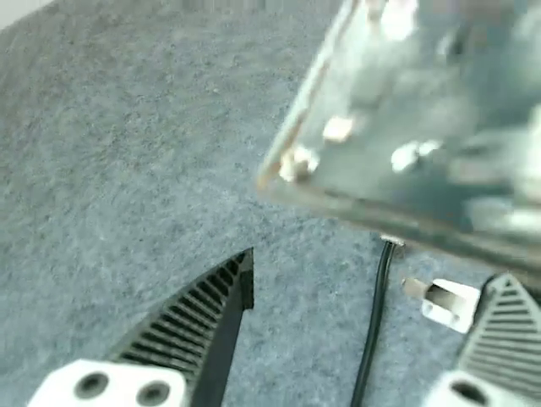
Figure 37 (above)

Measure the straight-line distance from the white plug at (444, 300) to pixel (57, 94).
0.307 m.

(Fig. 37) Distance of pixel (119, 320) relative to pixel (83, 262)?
0.046 m.

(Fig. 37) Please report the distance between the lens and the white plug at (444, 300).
0.128 m.

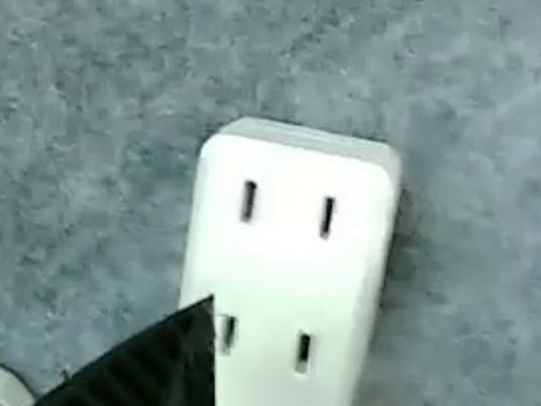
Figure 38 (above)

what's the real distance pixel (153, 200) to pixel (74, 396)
0.056 m.

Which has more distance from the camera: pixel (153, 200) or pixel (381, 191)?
Pixel (153, 200).

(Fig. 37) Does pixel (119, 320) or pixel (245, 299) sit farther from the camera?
Pixel (119, 320).

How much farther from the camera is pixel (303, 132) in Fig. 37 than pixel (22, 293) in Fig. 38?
0.075 m.

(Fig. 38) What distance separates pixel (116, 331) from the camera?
0.167 m.

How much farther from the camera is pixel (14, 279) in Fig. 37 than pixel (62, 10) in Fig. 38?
0.103 m.

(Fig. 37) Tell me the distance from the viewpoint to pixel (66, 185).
0.267 m.

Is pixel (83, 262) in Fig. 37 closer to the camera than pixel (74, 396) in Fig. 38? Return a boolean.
False

